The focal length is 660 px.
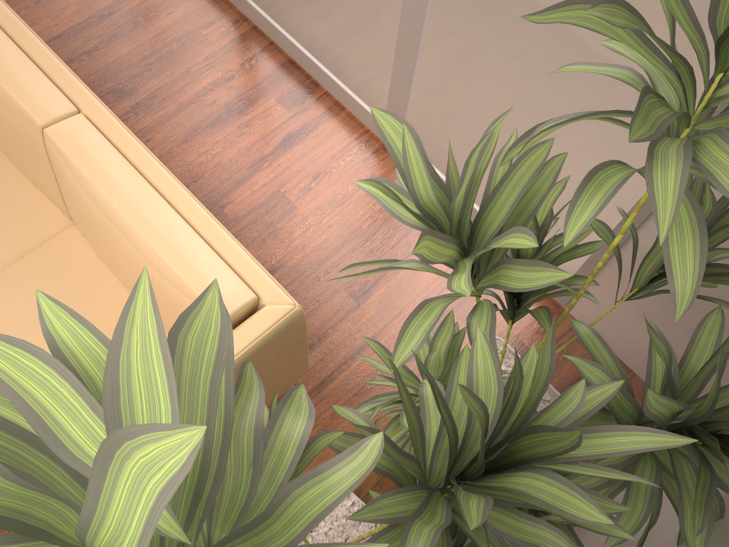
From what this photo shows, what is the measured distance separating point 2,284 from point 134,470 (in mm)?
2034

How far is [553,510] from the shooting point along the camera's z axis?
108 cm

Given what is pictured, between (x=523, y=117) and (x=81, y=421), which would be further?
(x=523, y=117)

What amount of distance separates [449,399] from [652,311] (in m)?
1.29

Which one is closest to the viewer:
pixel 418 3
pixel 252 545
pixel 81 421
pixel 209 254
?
pixel 81 421

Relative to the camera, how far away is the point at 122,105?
9.79ft

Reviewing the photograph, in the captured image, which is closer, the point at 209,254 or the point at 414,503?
the point at 414,503

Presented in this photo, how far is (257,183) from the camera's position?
9.40 feet

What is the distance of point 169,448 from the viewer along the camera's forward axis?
0.38 m

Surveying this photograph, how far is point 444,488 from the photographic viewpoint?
1.27 meters

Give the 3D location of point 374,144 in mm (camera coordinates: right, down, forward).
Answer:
(43, -569, 2991)

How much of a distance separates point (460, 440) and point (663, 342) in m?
0.43

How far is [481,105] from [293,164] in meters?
0.93

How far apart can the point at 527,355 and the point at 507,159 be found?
0.39m

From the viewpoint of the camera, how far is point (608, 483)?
4.26ft

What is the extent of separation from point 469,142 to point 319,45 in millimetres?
848

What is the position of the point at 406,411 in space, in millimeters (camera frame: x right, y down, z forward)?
(81, 269, 1260)

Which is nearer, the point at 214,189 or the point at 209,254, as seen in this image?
the point at 209,254

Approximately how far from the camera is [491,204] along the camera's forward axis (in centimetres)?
131

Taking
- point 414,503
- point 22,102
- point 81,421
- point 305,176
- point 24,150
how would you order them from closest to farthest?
point 81,421
point 414,503
point 22,102
point 24,150
point 305,176

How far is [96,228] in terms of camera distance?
1955mm

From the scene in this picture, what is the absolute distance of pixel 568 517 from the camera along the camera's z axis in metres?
0.97

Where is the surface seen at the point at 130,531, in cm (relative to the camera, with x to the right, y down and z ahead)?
(-16, 18, 44)
